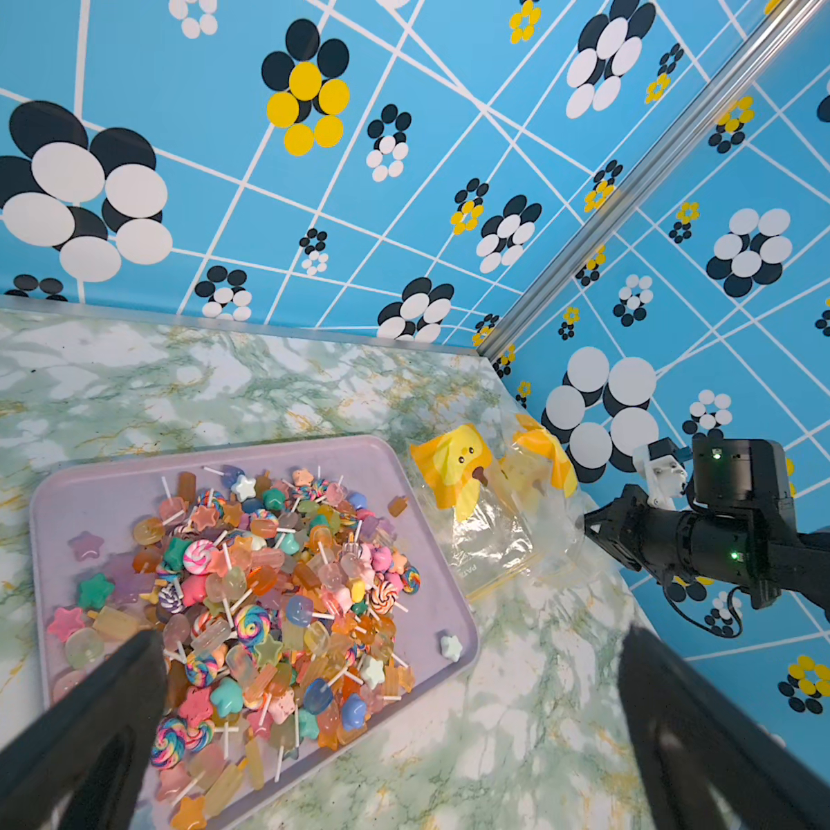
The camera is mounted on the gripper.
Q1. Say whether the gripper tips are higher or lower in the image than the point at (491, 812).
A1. The gripper tips are higher in the image.

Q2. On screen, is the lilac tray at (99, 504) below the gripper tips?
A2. No.

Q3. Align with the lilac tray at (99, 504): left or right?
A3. Easy: left.

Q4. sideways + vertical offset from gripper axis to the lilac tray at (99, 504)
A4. Go 24.1 cm left and 17.1 cm down.

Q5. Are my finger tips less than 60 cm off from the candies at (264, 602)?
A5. Yes

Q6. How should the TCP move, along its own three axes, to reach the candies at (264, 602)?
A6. It's 9.7 cm left, 22.8 cm down and 20.3 cm forward in the gripper's frame.

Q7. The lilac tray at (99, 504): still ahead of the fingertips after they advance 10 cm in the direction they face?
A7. Yes

